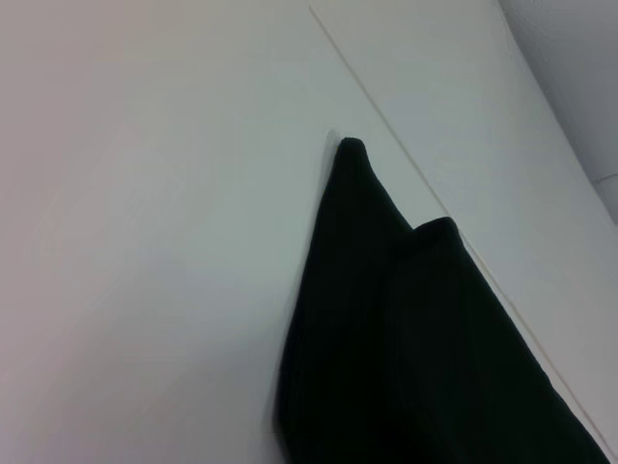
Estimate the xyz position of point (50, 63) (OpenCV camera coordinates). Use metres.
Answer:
(-0.073, -0.050, 0.173)

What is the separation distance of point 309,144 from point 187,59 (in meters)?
0.07

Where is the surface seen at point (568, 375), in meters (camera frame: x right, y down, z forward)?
(0.218, 0.115, 0.488)

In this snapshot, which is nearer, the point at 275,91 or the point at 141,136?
the point at 141,136

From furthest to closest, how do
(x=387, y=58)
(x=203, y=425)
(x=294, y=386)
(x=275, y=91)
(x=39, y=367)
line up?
(x=387, y=58) > (x=275, y=91) > (x=294, y=386) > (x=203, y=425) > (x=39, y=367)

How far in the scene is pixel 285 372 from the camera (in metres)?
0.21

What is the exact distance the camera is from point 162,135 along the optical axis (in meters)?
0.20

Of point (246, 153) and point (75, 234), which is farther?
point (246, 153)

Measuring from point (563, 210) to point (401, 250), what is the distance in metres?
0.47

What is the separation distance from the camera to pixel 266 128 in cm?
25.4

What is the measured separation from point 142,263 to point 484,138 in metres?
0.43

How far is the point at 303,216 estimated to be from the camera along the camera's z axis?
25.4 cm

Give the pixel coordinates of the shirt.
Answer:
[406,348]

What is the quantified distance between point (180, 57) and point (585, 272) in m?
0.60

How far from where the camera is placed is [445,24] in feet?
1.85

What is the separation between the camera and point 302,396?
21.0cm

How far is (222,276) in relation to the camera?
0.20 meters

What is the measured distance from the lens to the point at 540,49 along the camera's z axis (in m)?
0.86
